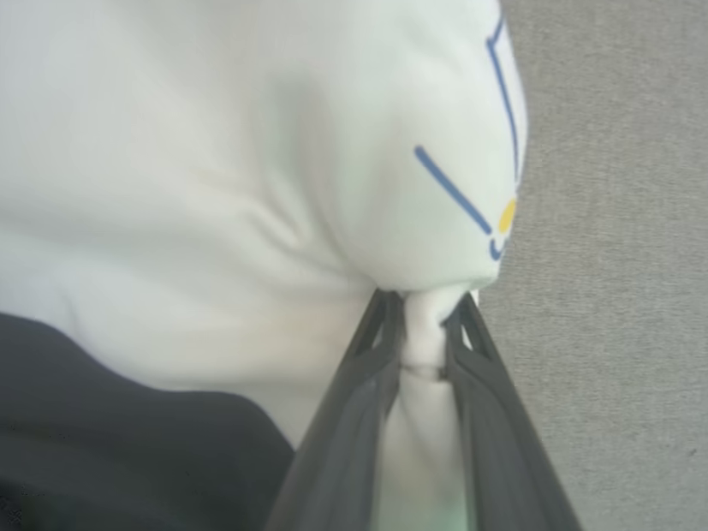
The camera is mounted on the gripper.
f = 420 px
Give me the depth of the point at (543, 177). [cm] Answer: ~16.6 cm
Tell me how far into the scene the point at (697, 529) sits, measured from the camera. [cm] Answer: ~17.8 cm
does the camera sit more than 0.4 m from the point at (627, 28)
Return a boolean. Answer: false
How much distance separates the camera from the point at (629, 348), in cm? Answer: ~17.3 cm
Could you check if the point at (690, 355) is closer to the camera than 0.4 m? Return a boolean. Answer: true
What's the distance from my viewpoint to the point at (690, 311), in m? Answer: ~0.179 m
